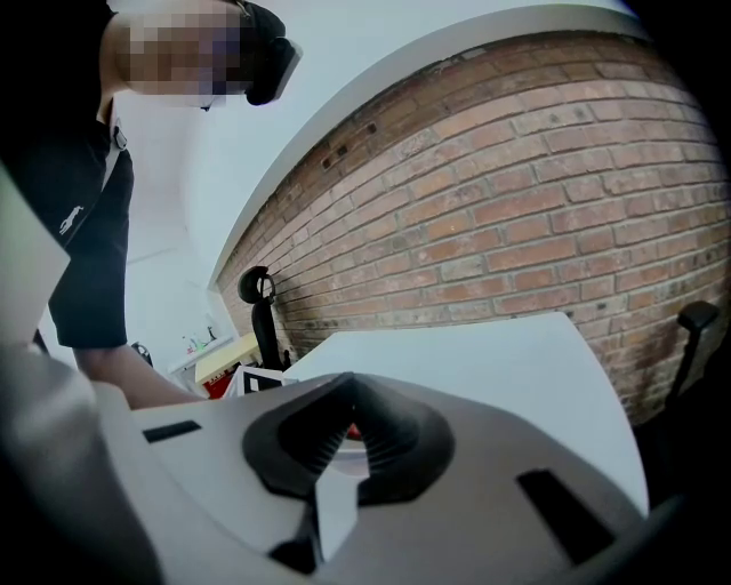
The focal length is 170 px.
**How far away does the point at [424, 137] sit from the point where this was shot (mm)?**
About 332 millimeters from the camera.

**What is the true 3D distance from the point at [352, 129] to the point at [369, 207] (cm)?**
It's about 25.4 centimeters.

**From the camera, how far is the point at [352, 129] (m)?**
Estimated at 0.408 meters.

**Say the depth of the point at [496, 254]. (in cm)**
It's 34.8 centimeters away.

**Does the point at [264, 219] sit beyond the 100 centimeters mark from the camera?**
no

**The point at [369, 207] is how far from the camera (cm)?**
Close to 48.0 centimeters.

